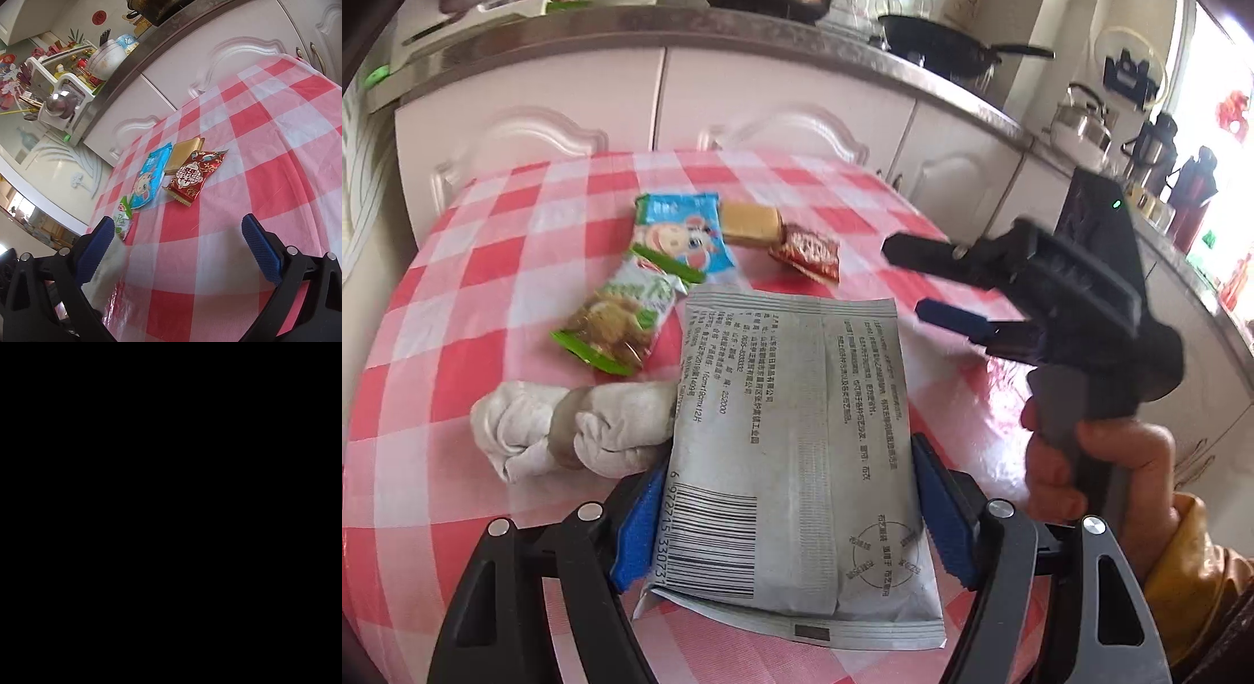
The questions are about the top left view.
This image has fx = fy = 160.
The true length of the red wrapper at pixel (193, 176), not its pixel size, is 7.1 centimeters.
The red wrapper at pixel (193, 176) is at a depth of 17.8 centimeters.
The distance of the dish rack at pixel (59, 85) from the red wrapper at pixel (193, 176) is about 56.2 centimeters.
